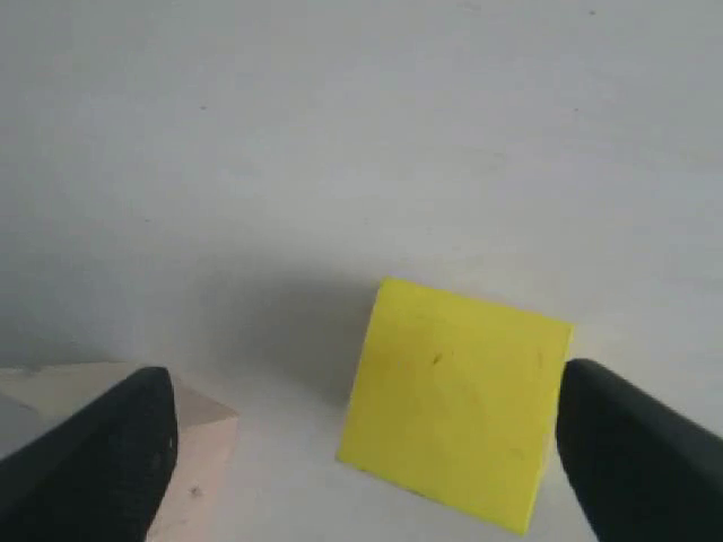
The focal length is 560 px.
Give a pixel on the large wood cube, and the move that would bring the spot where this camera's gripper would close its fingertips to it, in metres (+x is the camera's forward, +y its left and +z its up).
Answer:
(199, 452), offset (0.114, 0.068, -0.051)

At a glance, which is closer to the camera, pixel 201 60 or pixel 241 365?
pixel 241 365

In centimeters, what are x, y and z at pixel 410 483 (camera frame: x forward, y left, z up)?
(16.3, -1.5, -6.9)

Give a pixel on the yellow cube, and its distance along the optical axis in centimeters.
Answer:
[451,402], 16.2 centimeters

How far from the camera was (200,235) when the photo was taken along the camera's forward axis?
282 mm

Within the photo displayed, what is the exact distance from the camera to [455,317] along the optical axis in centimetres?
16.7

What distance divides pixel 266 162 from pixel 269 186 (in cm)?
1.3

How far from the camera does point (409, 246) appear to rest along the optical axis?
0.782 ft

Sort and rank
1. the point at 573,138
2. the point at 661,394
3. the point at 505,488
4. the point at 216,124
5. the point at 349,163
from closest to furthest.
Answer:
1. the point at 505,488
2. the point at 661,394
3. the point at 573,138
4. the point at 349,163
5. the point at 216,124

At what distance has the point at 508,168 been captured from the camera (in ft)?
0.746

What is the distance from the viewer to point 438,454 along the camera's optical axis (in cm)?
16.2

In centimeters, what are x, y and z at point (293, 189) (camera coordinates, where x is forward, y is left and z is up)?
(26.5, 3.2, 2.9)

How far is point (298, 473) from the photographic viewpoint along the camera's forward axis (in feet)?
0.799

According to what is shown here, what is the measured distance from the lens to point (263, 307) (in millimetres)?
262

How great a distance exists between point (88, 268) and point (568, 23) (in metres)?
0.267

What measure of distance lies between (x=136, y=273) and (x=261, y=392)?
0.320 ft

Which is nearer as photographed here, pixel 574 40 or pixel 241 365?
pixel 574 40

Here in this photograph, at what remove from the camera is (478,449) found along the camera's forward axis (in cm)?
15.8

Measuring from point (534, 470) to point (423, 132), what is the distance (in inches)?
5.73
